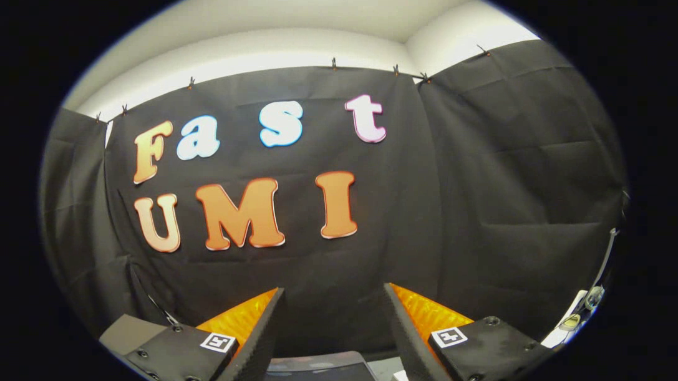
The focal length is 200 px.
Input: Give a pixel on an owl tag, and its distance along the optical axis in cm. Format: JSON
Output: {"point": null, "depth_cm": null}
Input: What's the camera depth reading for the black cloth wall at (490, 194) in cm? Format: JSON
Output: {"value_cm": 73.6}
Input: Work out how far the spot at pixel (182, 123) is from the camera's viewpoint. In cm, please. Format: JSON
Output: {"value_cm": 71.8}
